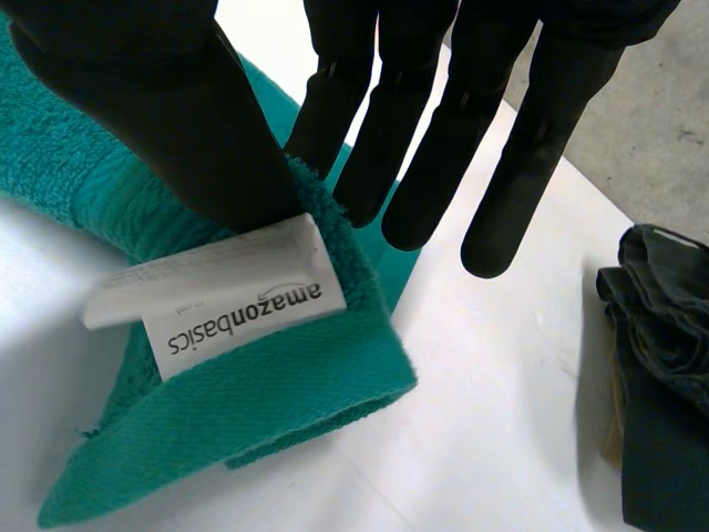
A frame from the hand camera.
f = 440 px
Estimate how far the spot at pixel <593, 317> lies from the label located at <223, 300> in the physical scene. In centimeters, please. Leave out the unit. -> 31.4
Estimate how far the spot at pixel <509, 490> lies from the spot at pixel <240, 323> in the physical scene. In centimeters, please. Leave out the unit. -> 16.2
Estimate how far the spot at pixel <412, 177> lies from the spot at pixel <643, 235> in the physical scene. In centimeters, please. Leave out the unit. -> 24.8
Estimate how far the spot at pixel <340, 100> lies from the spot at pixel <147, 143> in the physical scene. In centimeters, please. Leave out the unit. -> 7.7
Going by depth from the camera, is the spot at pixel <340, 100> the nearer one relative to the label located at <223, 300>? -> No
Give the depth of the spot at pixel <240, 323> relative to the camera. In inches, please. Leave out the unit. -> 3.8
